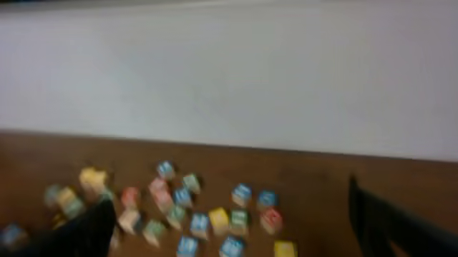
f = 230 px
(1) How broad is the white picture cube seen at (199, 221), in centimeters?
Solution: I'd put it at 3.6 cm.
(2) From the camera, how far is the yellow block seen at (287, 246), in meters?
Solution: 0.390 m from the camera.
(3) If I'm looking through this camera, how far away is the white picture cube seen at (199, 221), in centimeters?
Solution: I'd estimate 44.2 cm.
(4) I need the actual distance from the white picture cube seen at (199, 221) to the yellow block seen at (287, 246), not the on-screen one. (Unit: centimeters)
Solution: 16.5 cm
